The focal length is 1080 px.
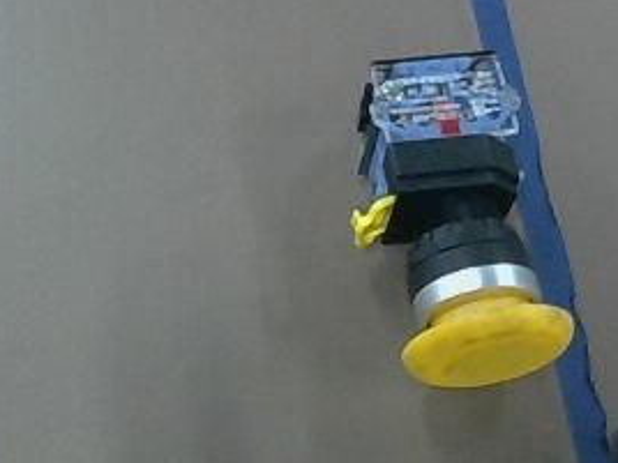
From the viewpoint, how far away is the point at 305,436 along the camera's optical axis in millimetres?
258

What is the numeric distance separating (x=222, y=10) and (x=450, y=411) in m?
0.129

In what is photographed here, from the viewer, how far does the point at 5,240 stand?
27.0 cm

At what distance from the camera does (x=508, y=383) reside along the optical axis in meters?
0.270

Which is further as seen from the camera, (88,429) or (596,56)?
(596,56)

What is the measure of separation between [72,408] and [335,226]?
8.2cm

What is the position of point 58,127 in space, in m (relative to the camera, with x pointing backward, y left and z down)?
(-0.285, 0.067, -0.028)

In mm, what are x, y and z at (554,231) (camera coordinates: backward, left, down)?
(-289, -64, 0)

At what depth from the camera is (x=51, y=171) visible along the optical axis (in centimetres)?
27.9

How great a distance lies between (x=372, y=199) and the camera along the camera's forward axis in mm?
287

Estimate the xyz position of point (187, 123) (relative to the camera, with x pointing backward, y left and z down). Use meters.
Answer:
(-0.290, 0.033, -0.029)

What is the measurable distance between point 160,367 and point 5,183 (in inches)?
2.55

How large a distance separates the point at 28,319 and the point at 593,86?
167 millimetres

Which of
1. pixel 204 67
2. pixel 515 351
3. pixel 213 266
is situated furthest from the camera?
pixel 204 67

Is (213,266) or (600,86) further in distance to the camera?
(600,86)

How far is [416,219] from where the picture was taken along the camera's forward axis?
0.262 metres

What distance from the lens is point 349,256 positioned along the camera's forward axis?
0.279 meters

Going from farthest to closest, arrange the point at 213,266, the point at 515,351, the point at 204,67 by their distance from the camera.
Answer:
1. the point at 204,67
2. the point at 213,266
3. the point at 515,351

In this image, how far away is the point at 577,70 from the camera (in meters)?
0.310

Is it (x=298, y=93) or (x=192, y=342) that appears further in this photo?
(x=298, y=93)

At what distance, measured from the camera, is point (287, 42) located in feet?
0.999

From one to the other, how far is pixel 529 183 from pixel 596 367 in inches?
2.06

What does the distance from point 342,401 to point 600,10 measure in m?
0.142
